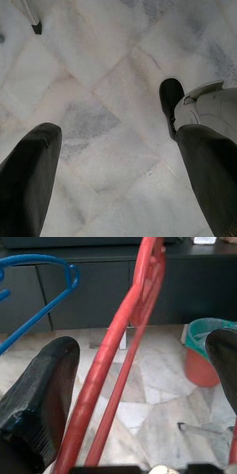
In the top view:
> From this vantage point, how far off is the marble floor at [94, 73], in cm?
~61.4 centimetres
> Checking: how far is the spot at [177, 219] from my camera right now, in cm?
~66.1 centimetres
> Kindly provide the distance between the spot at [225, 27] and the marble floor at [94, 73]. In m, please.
~0.383 metres
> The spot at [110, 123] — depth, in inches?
~25.0 inches
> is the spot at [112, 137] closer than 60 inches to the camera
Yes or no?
Yes
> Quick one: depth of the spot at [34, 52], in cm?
~61.8 centimetres
